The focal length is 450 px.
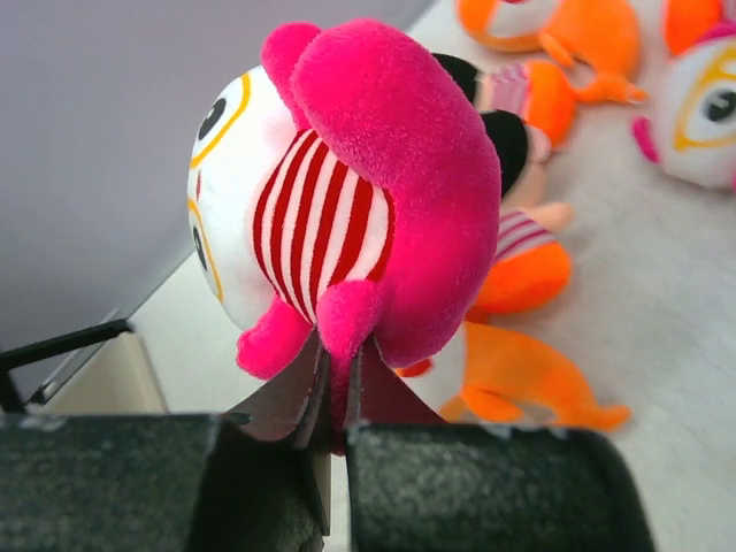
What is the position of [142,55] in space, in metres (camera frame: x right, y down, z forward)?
(-0.247, -0.249, 0.494)

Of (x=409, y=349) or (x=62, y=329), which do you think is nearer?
(x=409, y=349)

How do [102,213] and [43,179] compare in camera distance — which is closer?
[43,179]

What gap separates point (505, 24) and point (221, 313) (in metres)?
0.463

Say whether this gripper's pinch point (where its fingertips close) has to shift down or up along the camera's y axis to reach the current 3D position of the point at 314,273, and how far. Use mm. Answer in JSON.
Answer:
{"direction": "up", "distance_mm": 20}

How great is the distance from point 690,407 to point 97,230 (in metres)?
0.675

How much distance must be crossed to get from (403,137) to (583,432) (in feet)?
0.315

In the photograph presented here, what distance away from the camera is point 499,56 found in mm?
523

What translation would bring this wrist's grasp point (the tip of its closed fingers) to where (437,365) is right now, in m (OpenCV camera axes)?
(0.060, 0.047, 0.198)

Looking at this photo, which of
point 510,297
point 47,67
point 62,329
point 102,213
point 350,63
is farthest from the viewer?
point 62,329

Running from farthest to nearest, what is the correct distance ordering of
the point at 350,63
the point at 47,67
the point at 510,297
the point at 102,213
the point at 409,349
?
the point at 102,213, the point at 47,67, the point at 510,297, the point at 409,349, the point at 350,63

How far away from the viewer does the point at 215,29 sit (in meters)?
0.519

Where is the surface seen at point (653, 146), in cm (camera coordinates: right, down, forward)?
(22.8, -10.6, 35.4)

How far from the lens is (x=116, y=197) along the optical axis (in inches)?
23.02

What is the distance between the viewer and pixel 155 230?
64.9cm

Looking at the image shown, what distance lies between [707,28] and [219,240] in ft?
1.432

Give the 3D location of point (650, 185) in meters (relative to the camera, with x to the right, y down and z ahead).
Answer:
(0.252, -0.085, 0.396)

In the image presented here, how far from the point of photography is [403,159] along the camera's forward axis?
119 mm

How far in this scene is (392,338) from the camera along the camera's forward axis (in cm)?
13.7

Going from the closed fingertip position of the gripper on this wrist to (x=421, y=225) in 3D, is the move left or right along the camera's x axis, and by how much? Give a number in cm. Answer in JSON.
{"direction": "right", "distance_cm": 2.1}

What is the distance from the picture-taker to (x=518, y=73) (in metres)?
0.421

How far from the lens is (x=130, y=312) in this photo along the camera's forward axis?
2.202 feet

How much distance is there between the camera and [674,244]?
371mm

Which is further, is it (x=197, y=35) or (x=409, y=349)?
(x=197, y=35)

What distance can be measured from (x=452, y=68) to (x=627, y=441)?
1.182ft

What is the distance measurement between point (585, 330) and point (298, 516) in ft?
1.213

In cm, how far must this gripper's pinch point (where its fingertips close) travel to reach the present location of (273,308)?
4.8
